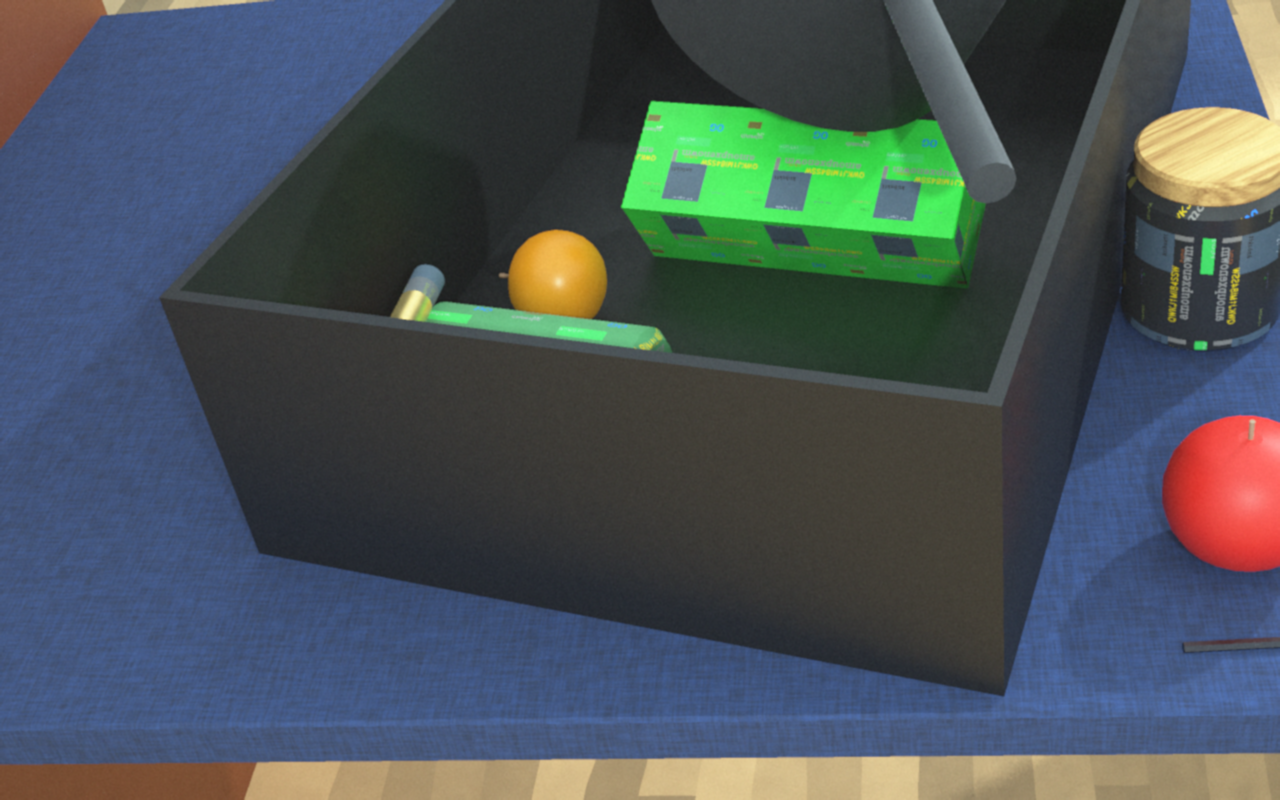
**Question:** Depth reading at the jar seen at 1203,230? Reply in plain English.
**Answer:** 872 millimetres or so.

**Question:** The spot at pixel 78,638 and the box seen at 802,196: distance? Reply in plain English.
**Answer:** It's about 466 millimetres.

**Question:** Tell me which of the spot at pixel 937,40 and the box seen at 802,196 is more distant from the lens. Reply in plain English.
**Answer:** The box seen at 802,196 is farther.

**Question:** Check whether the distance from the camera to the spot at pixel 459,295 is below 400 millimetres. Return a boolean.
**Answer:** false

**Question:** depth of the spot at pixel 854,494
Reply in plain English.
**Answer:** Roughly 714 millimetres.

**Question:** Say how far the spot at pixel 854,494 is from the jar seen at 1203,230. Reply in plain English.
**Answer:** My estimate is 285 millimetres.

